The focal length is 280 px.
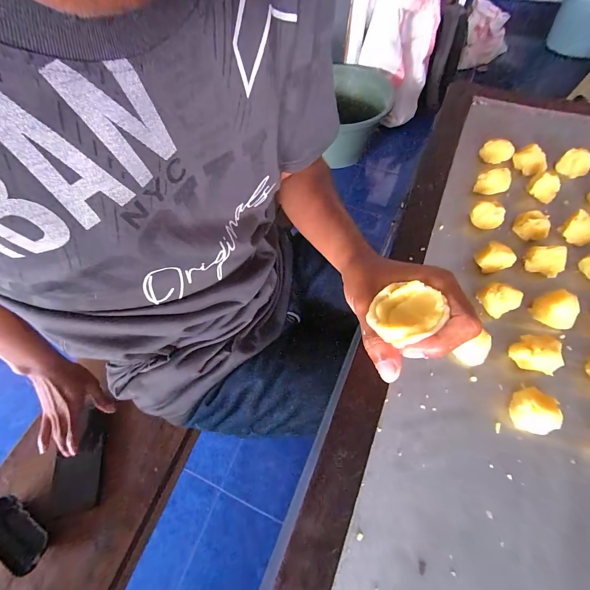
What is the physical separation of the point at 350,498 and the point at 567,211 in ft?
1.330

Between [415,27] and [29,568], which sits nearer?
[29,568]

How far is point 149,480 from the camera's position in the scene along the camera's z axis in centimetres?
42.7

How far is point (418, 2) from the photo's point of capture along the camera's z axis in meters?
1.197

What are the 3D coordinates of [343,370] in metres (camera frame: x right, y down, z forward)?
(0.057, 0.092, 0.347)

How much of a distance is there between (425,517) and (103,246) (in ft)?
0.976

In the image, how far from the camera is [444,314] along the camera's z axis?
18.1cm

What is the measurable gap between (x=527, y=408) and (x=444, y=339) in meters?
0.124

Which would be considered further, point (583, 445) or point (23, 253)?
point (583, 445)

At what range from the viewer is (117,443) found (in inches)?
17.77

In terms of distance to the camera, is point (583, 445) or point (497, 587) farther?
point (583, 445)

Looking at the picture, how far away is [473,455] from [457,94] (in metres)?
2.078

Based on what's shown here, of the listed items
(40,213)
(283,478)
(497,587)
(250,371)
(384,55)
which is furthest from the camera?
(384,55)

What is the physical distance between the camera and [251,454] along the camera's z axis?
863mm

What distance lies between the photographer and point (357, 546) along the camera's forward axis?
0.202m

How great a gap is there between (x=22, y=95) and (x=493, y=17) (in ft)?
8.395

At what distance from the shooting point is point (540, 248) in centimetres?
29.8

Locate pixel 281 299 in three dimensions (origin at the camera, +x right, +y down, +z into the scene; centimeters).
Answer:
(-2.0, 0.7, 38.8)

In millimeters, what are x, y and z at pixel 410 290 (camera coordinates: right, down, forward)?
(78, -3, 198)

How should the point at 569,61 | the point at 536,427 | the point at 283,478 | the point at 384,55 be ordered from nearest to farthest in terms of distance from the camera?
the point at 536,427 → the point at 283,478 → the point at 384,55 → the point at 569,61

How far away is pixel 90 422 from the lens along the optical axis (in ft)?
1.511

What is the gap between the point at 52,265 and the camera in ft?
0.597

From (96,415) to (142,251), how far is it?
41.9 cm
